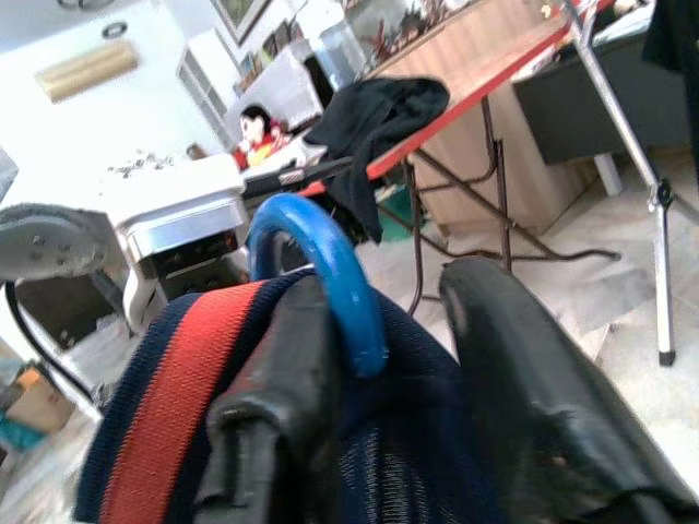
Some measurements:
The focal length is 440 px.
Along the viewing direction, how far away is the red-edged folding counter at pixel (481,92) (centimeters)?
82.2 centimeters
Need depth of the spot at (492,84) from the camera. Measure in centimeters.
82.7 centimeters
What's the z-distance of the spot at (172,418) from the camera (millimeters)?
81 millimeters
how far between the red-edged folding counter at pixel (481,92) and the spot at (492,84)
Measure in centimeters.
2.8 centimeters
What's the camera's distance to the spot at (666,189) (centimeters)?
87.4 centimeters
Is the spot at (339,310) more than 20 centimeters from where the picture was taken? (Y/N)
N
